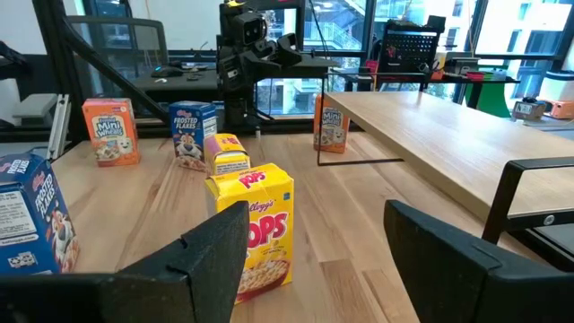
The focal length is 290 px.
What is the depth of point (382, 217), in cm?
43.1
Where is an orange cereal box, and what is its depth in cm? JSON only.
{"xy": [335, 120], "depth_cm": 62.5}
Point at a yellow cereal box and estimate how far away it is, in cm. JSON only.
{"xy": [260, 185], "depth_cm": 25.3}
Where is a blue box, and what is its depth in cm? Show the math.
Position in the image: (192, 115)
Opposite edges: (193, 101), (193, 169)
Apparent size = 169 - 101 = 68 px
Actual size ≈ 12.9 cm
Depth = focal length · actual size / apparent size = 290 · 12.9 / 68 = 55.0 cm
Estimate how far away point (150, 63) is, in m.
1.57
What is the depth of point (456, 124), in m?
0.36
